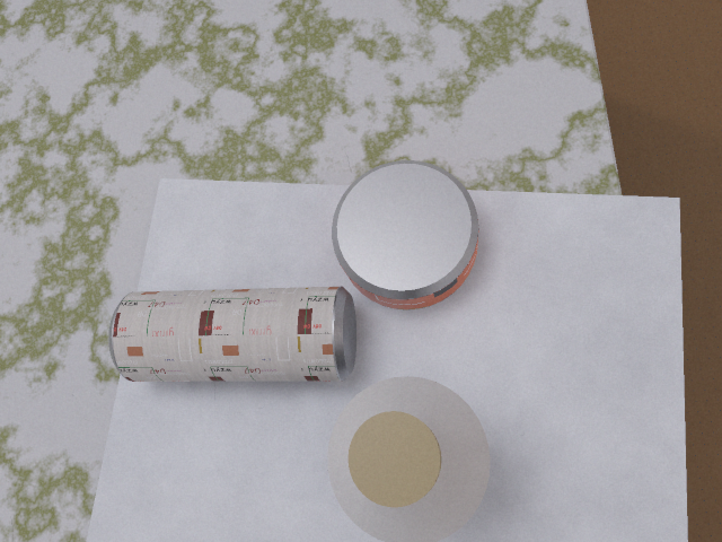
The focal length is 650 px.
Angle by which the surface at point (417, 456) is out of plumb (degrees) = 90
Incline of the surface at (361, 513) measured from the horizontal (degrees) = 59
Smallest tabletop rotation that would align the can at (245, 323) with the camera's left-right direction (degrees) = 1
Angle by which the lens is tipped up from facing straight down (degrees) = 18
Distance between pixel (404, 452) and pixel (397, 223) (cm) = 18
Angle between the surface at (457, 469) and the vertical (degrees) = 31
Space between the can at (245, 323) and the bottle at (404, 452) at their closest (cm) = 3
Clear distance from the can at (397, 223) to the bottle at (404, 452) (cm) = 5
